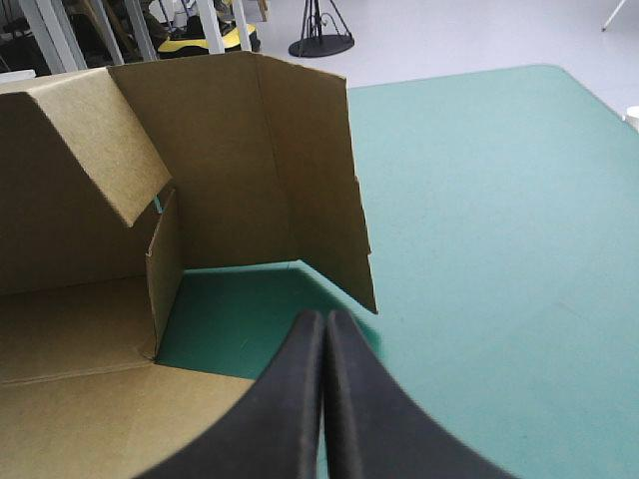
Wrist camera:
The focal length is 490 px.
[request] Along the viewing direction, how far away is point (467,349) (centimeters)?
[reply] I'd estimate 32.7 cm.
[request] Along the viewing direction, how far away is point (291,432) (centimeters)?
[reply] I'd estimate 7.0 cm.
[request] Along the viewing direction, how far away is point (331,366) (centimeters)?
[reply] I'd estimate 9.3 cm.
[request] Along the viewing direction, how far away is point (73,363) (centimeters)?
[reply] I'd estimate 34.4 cm.
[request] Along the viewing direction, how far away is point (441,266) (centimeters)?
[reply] I'd estimate 39.5 cm.
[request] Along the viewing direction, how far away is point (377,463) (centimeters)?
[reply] I'd estimate 6.2 cm.
